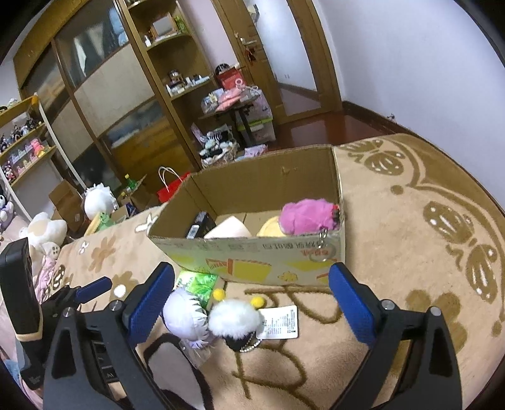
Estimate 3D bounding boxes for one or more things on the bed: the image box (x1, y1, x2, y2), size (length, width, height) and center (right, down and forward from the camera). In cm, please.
white fluffy plush toy: [209, 299, 262, 352], [5.6, 4.6, 4.6], [-1.6, 13.8, 19.4] cm

